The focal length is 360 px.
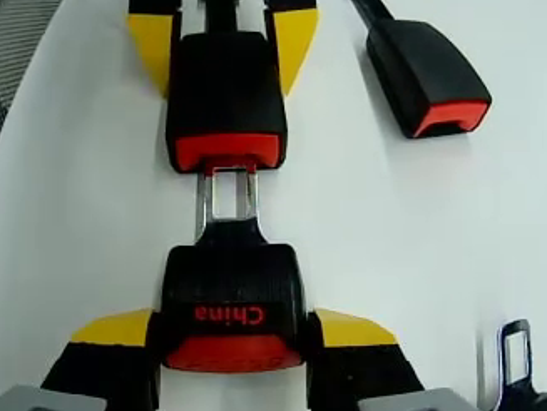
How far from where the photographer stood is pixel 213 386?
0.411 ft

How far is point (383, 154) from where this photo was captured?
178mm

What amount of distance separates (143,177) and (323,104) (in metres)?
0.10

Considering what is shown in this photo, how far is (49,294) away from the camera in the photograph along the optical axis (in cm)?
12.9

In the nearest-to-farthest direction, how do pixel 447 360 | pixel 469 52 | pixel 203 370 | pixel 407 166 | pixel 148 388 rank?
pixel 148 388, pixel 203 370, pixel 447 360, pixel 407 166, pixel 469 52

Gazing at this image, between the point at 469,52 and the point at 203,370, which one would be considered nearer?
the point at 203,370

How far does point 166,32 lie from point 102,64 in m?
0.07

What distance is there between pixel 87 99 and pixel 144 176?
65mm

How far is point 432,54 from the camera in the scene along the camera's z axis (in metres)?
0.17

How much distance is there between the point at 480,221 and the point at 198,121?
153 millimetres

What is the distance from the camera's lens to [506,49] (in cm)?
24.2

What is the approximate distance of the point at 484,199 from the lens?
0.573 ft

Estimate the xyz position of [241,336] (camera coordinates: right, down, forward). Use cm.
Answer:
(-0.9, 4.4, 11.3)

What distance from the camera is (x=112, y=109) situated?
17.2 cm

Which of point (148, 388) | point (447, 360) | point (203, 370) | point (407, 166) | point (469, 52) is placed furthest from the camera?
point (469, 52)

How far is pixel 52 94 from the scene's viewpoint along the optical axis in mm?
173

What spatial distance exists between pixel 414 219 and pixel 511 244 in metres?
0.07

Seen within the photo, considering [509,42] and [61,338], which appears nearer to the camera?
[61,338]

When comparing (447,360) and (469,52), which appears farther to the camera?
(469,52)

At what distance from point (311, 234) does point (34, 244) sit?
12.8 centimetres

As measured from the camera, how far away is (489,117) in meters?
0.20

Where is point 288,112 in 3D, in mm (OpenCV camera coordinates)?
(9, -48, 182)

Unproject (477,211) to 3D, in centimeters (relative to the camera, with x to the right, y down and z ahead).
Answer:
(11.1, 0.6, 17.1)
